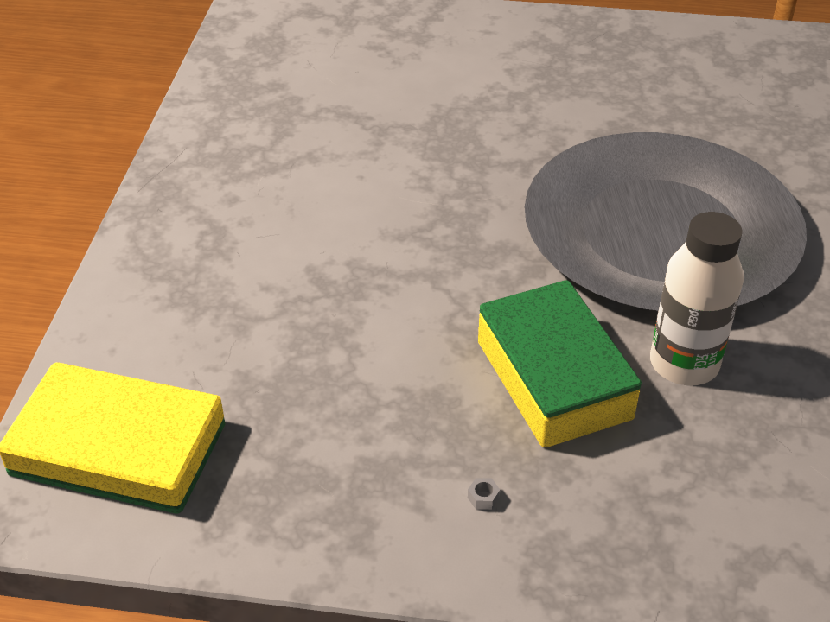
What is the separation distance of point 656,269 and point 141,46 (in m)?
1.700

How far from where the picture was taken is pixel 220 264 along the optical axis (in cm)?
82.9

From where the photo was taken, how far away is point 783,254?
815 millimetres

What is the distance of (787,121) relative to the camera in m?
0.950

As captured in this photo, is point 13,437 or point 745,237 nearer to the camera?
point 13,437

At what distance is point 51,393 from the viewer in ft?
2.330

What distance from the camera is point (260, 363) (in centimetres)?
76.3

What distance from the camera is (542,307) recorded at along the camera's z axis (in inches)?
29.52

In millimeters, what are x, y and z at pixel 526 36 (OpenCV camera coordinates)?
(98, -240, 1039)

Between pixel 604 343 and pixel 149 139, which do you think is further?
pixel 149 139

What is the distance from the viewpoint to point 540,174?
0.875 metres

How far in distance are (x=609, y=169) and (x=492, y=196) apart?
91 millimetres

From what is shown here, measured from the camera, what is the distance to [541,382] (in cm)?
70.4

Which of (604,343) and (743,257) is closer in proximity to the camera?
(604,343)

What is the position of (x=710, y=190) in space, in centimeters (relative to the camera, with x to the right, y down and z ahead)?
(21.8, -8.9, 87.9)

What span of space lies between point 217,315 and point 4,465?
0.562ft

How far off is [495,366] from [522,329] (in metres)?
0.033
